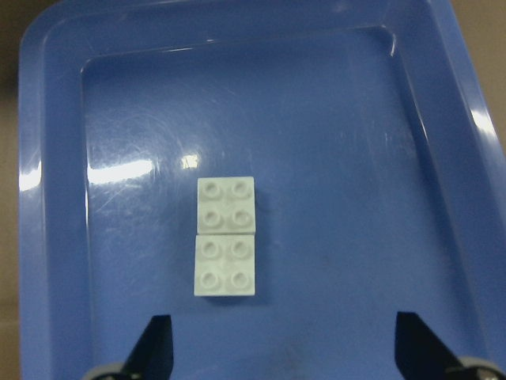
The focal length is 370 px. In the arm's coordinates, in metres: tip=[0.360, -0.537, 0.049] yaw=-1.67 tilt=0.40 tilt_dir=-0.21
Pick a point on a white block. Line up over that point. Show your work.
White block: pixel (224, 256)
Where the gripper would land: (272, 320)
Error right in the picture ≈ -0.027 m
Error up in the picture ≈ 0.033 m
Picture right, in the arm's axes = (cos(yaw), sin(yaw)) = (cos(-1.67), sin(-1.67)) = (-0.099, -0.995)
Picture up, in the arm's axes = (-sin(yaw), cos(yaw)) = (0.995, -0.099)
Move = error right × picture right + error up × picture up = -0.027 × (-0.099, -0.995) + 0.033 × (0.995, -0.099) = (0.036, 0.024) m
New position = tip + move = (0.360, -0.537) + (0.036, 0.024) = (0.396, -0.513) m
Distance to move = √(0.036² + 0.024²) = 0.043 m
Lined up before the move (within 0.02 m)? 0.043 ≥ 0.02, so no
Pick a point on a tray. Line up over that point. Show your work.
Tray: pixel (346, 103)
Where the gripper would land: (272, 320)
Error right in the picture ≈ 0.053 m
Error up in the picture ≈ 0.135 m
Picture right, in the arm's axes = (cos(yaw), sin(yaw)) = (cos(-1.67), sin(-1.67)) = (-0.099, -0.995)
Picture up, in the arm's axes = (-sin(yaw), cos(yaw)) = (0.995, -0.099)
Move = error right × picture right + error up × picture up = 0.053 × (-0.099, -0.995) + 0.135 × (0.995, -0.099) = (0.129, -0.066) m
New position = tip + move = (0.360, -0.537) + (0.129, -0.066) = (0.489, -0.603) m
Distance to move = √(0.129² + (-0.066)²) = 0.145 m
Lined up before the move (within 0.02 m)? 0.145 ≥ 0.02, so no
